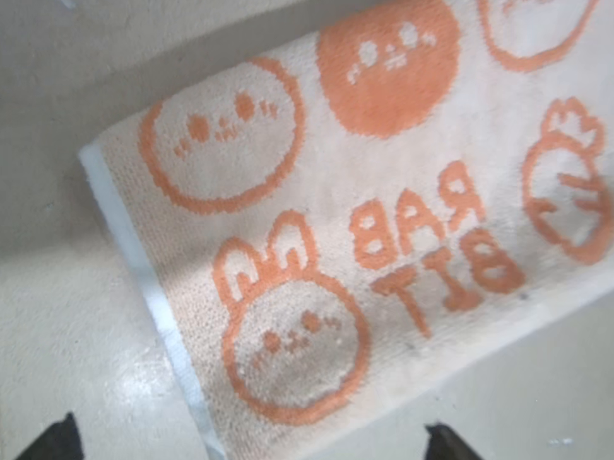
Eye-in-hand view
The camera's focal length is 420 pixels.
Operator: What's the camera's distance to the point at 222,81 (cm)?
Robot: About 12.6 centimeters.
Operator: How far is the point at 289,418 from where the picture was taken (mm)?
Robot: Roughly 150 millimeters from the viewpoint.
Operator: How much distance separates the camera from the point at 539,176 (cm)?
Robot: That's 18.1 centimeters.
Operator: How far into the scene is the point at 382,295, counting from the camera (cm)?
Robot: 16.4 centimeters.
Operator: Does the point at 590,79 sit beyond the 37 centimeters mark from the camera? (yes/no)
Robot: no
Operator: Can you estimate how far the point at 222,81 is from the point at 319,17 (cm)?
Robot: That's roughly 4.5 centimeters.
